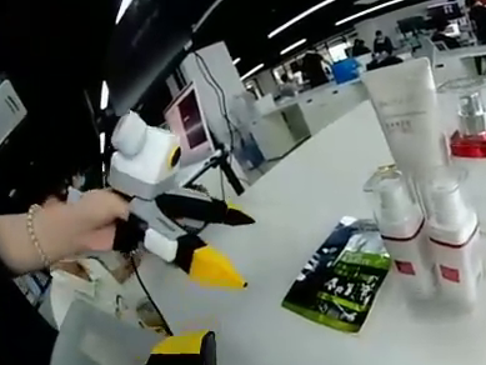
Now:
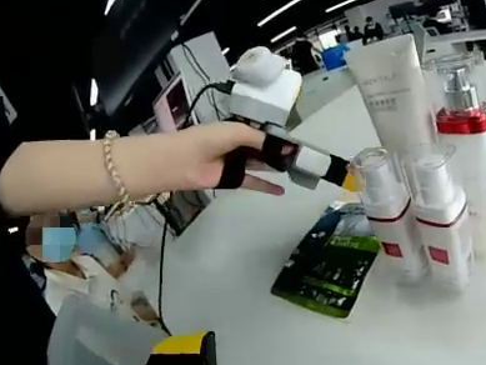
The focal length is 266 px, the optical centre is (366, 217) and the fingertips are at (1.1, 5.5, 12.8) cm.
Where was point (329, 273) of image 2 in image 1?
[340, 288]
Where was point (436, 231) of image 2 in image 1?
[448, 251]
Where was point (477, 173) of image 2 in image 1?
out of view
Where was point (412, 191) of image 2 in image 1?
[427, 212]
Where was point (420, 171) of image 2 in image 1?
[434, 195]
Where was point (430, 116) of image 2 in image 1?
[444, 139]
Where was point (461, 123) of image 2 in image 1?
[474, 147]
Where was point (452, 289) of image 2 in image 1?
[463, 306]
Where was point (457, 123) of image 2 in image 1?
[470, 146]
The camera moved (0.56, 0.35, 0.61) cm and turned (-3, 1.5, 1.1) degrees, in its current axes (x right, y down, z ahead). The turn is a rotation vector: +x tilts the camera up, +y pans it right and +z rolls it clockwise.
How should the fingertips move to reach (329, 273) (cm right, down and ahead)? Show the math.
Same point in image 1: (340, 288)
Lens distortion: small
With the camera's turn undone = (340, 288) rotated by (3, -1.5, -1.1) degrees = (335, 274)
Disparity in x = 335 - 329 = 6 px, too small to triangulate
Depth ≈ 27.1 cm
Right of the camera ≈ -3.9 cm
Down from the camera ≈ 5.8 cm
From the fingertips = (right, down, depth) - fingertips = (-3.9, 5.8, 27.1) - (1.1, 5.5, 12.8) = (-5.0, 0.3, 14.3) cm
Between the fingers? no
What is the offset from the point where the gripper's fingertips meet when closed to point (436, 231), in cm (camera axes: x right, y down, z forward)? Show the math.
Same point in image 1: (448, 251)
Lens distortion: small
With the camera's turn undone = (448, 251) rotated by (3, -1.5, -1.1) degrees = (441, 235)
Disparity in x = 441 - 436 = 5 px, too small to triangulate
Depth ≈ 16.1 cm
Right of the camera ≈ 4.4 cm
Down from the camera ≈ 0.9 cm
From the fingertips = (right, down, depth) - fingertips = (4.4, 0.9, 16.1) - (1.1, 5.5, 12.8) = (3.3, -4.6, 3.3) cm
Between the fingers? no
